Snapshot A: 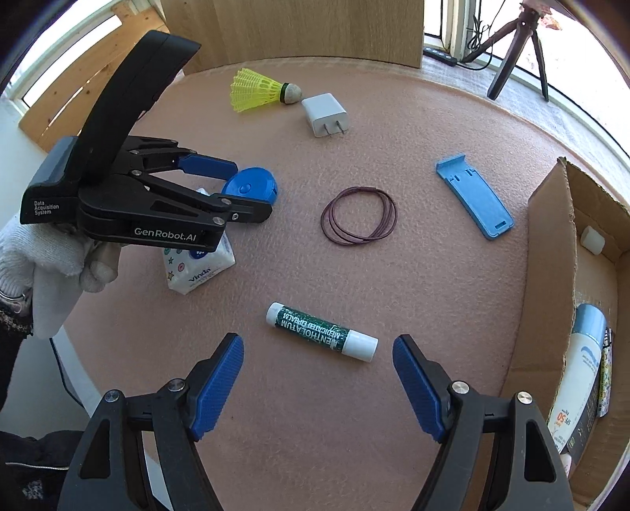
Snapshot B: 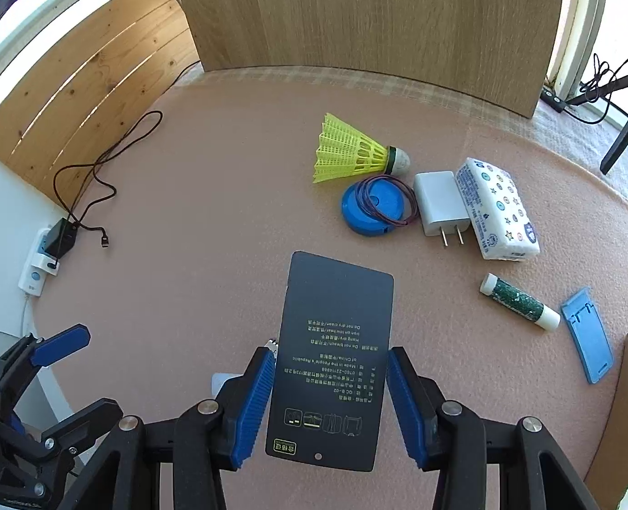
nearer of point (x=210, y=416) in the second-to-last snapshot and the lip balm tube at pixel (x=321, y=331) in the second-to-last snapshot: point (x=210, y=416) in the second-to-last snapshot
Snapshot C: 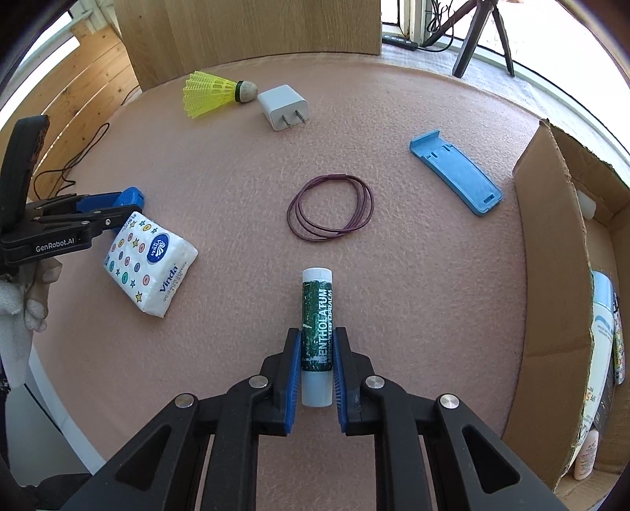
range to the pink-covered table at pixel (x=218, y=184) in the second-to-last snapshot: 0.285 m
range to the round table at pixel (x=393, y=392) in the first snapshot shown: 0.134 m
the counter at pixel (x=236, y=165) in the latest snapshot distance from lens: 0.182 m
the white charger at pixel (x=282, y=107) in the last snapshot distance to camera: 0.169 m
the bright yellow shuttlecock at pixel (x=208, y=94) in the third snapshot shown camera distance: 0.192 m
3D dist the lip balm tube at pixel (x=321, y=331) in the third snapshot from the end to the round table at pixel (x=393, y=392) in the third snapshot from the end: 0.062 m
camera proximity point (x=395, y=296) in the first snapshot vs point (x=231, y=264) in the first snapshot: point (x=395, y=296) in the first snapshot
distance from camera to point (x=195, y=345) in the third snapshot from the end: 0.167 m
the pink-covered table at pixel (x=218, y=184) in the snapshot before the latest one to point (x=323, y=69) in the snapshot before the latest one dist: 0.230 m
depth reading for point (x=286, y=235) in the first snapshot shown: 0.182 m
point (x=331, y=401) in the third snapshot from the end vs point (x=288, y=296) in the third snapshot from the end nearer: point (x=331, y=401) in the third snapshot from the end
